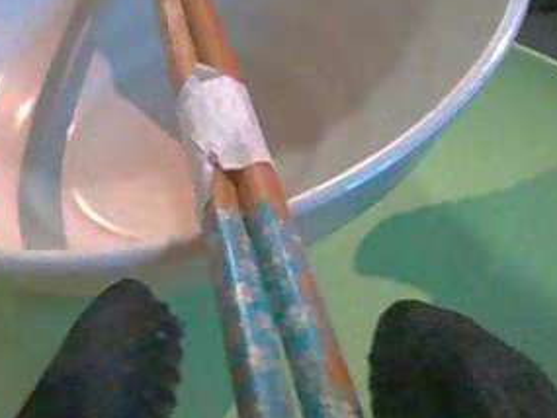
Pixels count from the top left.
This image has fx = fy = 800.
1. Depth-wise, which is further back, point [157, 370] or point [235, 141]?
A) point [157, 370]
B) point [235, 141]
B)
2. What's the distance from my viewpoint to point [67, 135]?
A) 39.7cm
B) 20.5cm
B)
3. Between point [210, 63] and point [487, 376], which is nearer the lens?
A) point [210, 63]
B) point [487, 376]
B)
